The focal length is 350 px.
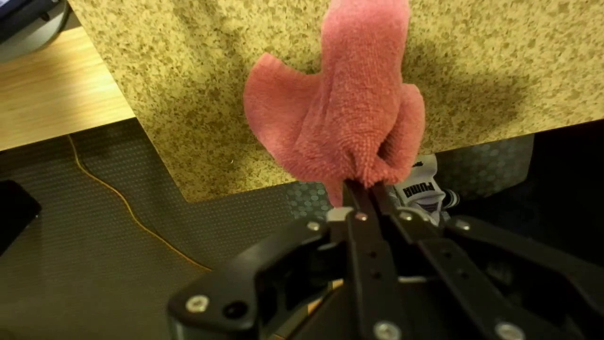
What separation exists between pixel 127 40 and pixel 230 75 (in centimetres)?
9.6

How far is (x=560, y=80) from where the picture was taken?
33.1 cm

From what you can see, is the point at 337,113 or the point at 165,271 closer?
the point at 337,113

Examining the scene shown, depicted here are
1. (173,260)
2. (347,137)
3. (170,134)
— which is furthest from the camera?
(173,260)

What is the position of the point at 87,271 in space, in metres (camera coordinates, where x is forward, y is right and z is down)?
(1.886, -1.183, 0.549)

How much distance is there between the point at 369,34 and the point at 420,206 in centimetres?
49.0

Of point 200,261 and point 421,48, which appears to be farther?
point 200,261

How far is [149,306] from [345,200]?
226.3 cm

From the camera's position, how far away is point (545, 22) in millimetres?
302

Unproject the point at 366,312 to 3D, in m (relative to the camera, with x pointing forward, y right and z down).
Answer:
(0.074, 0.013, 0.030)

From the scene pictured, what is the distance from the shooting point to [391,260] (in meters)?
0.096

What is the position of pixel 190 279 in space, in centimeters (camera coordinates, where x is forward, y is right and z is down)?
(190.6, -62.7, 59.7)

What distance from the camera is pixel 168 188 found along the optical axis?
5.096 ft

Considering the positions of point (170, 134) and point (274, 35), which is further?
point (170, 134)

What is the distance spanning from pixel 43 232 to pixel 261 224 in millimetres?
1090

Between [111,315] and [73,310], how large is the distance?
220 mm

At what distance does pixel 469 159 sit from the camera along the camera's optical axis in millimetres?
592

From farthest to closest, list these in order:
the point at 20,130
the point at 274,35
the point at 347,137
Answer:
the point at 20,130, the point at 274,35, the point at 347,137

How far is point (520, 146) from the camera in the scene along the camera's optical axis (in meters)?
0.589

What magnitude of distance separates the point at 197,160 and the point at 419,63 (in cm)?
25.4

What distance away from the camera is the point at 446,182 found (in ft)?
2.022

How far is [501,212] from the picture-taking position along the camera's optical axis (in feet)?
2.015

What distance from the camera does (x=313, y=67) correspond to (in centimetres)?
32.8
